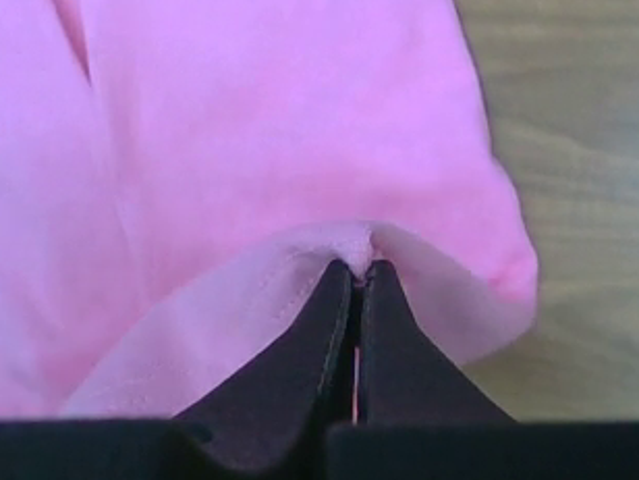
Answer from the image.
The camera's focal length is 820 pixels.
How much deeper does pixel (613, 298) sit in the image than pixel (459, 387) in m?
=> approximately 0.160 metres
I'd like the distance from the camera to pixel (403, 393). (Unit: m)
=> approximately 0.088 metres
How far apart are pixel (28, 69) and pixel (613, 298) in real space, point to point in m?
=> approximately 0.213 metres
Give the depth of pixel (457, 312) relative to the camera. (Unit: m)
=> approximately 0.235 metres
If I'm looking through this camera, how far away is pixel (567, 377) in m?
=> approximately 0.253 metres
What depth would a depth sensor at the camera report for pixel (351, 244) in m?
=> approximately 0.157 metres
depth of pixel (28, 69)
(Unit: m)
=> approximately 0.292 metres
